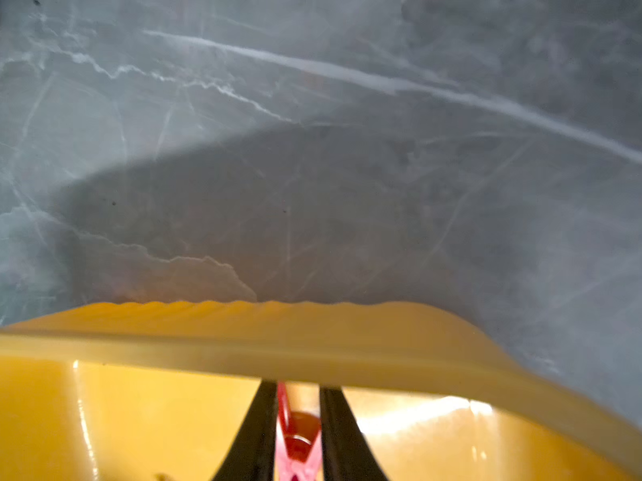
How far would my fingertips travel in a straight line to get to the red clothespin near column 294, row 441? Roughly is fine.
approx 5 cm
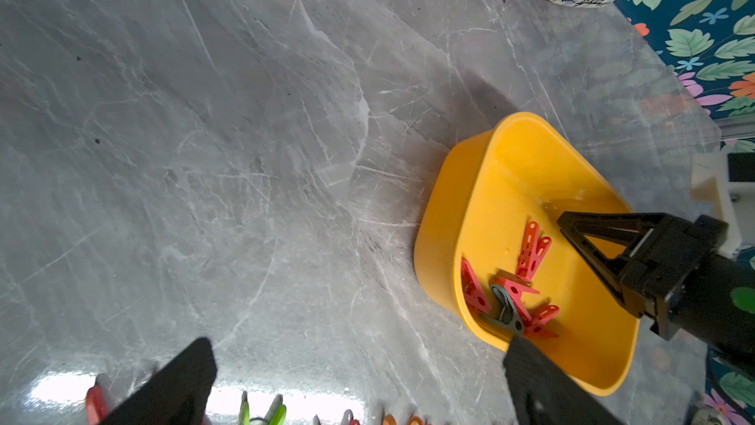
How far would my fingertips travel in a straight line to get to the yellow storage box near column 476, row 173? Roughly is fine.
approx 15 cm
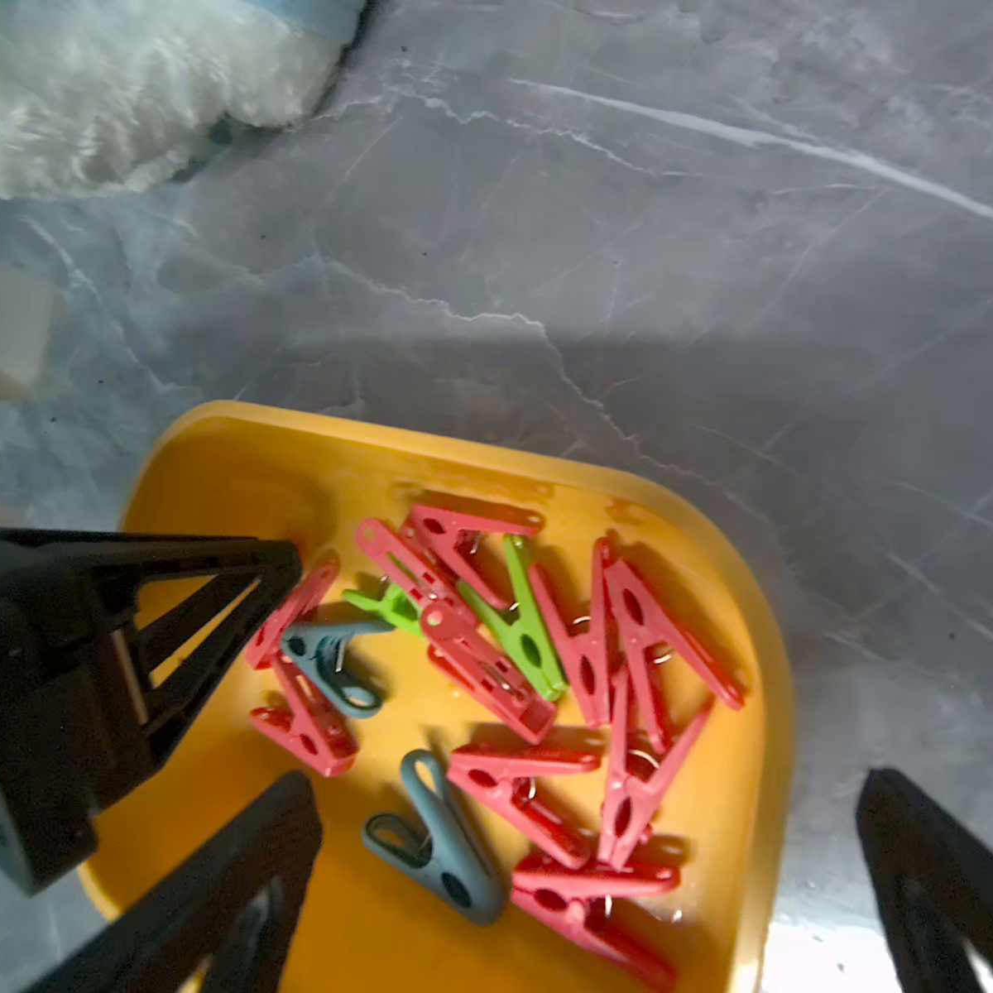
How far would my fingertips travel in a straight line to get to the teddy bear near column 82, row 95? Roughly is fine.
approx 30 cm
